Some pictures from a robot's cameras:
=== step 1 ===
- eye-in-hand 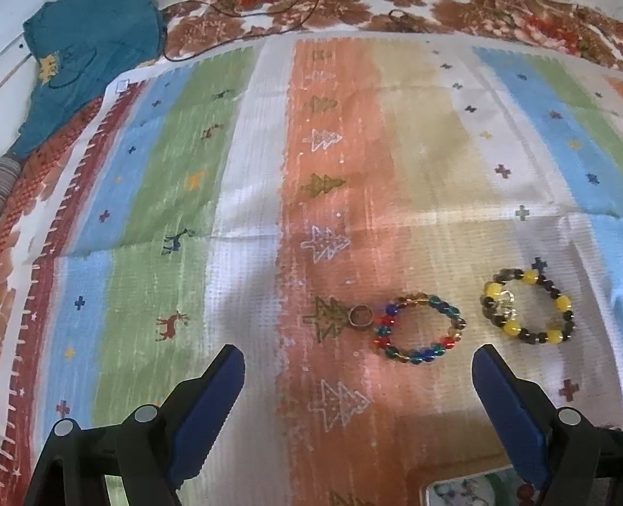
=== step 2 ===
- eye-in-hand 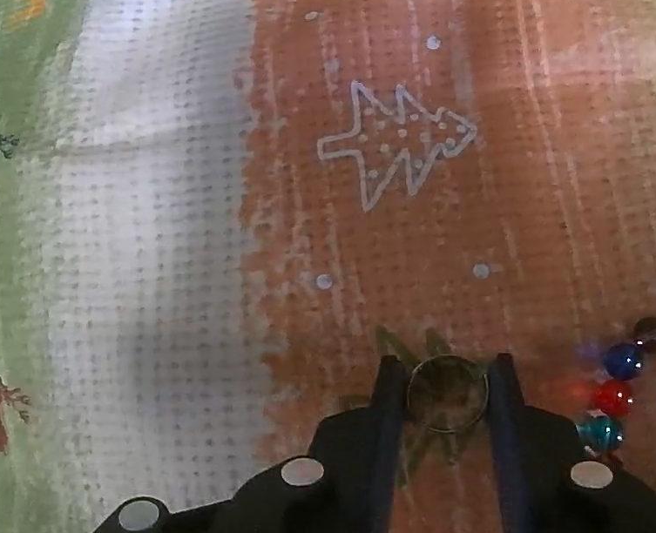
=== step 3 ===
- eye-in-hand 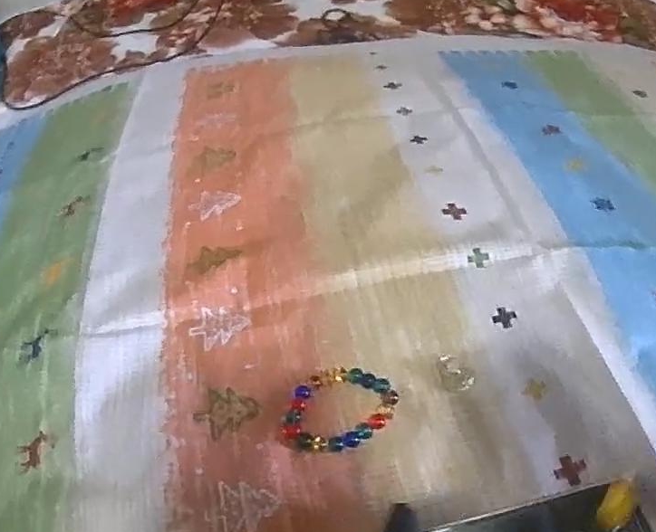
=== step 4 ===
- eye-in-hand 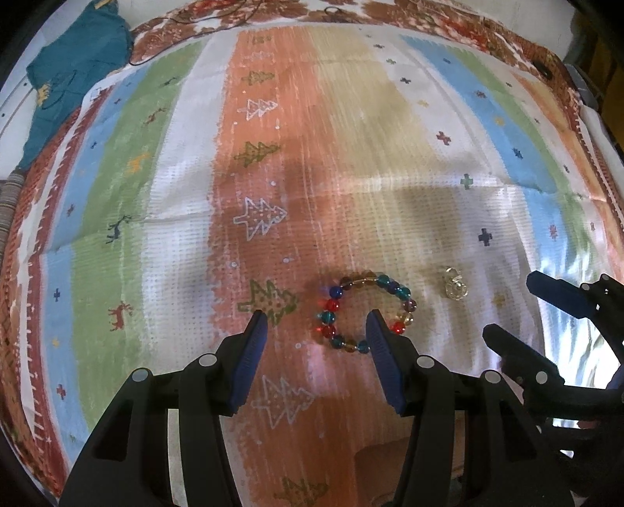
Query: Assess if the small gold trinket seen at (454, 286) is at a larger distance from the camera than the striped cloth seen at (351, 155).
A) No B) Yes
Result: A) No
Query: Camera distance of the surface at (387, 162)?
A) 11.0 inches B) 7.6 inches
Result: B) 7.6 inches
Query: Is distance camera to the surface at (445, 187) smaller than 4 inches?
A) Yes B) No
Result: B) No
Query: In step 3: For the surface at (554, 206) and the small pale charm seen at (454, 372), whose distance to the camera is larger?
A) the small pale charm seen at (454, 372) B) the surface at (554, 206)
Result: B) the surface at (554, 206)
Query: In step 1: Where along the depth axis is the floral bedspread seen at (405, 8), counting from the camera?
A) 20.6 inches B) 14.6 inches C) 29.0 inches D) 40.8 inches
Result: A) 20.6 inches
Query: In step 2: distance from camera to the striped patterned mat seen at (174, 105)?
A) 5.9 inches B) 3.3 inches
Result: A) 5.9 inches
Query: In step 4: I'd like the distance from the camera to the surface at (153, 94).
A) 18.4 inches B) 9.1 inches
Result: B) 9.1 inches
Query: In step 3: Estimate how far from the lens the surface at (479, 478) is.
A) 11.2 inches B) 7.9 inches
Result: A) 11.2 inches
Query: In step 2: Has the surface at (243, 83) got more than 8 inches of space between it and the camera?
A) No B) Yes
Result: A) No
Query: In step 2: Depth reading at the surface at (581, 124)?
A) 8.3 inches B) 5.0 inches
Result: B) 5.0 inches
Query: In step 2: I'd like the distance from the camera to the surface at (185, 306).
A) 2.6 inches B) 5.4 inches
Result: B) 5.4 inches
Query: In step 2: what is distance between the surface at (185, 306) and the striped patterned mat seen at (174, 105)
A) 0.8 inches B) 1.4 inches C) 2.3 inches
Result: C) 2.3 inches
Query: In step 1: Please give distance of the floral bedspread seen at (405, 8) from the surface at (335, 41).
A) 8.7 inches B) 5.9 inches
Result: A) 8.7 inches
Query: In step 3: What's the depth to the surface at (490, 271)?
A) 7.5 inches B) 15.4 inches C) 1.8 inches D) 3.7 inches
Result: B) 15.4 inches
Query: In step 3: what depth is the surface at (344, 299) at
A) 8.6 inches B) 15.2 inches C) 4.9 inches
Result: B) 15.2 inches
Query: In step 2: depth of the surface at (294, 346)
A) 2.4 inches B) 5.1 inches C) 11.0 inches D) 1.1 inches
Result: B) 5.1 inches
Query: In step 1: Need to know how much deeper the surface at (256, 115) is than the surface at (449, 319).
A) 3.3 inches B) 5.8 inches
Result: B) 5.8 inches
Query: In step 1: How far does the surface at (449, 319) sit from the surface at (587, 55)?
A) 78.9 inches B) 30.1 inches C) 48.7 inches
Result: B) 30.1 inches
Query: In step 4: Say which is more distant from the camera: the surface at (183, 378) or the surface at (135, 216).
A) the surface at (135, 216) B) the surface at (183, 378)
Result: A) the surface at (135, 216)
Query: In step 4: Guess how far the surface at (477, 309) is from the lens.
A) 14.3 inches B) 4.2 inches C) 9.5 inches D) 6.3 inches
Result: D) 6.3 inches
